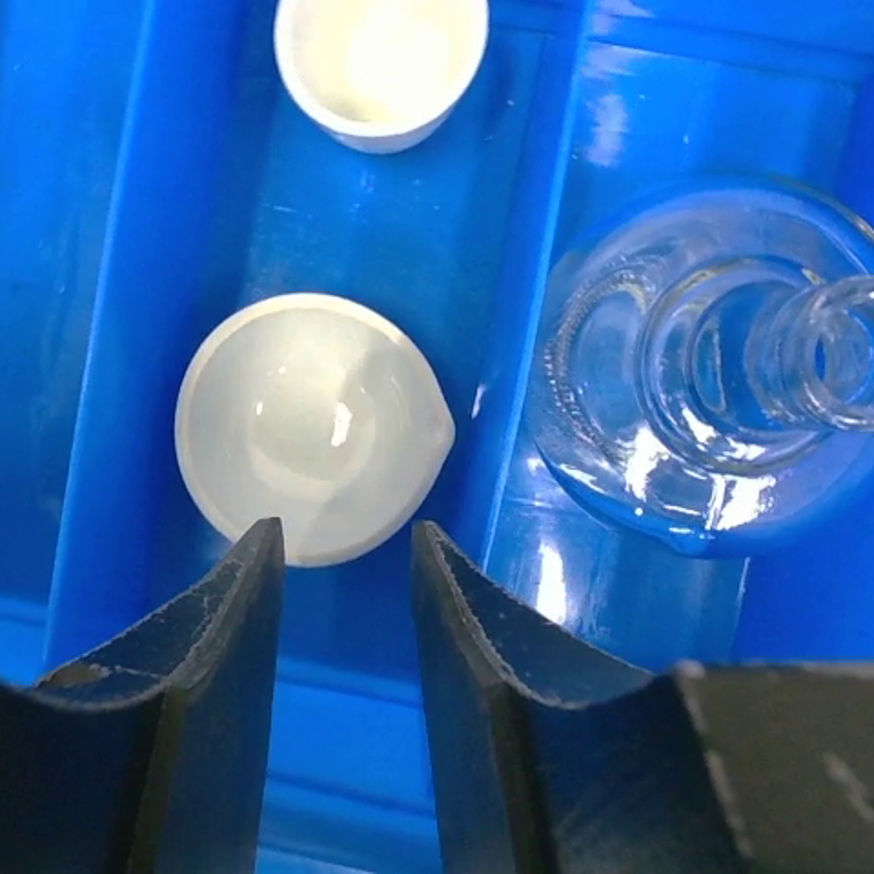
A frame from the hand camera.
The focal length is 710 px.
Which way across the photo must the small white dish seen at (314,423) be dragged so that it reaches the blue bin seen at (35,192)? Answer right or left.
Answer:
left
Starting from the blue bin seen at (35,192), which way in the image do you go to reach the small white dish seen at (314,423): up or down?
Answer:
down
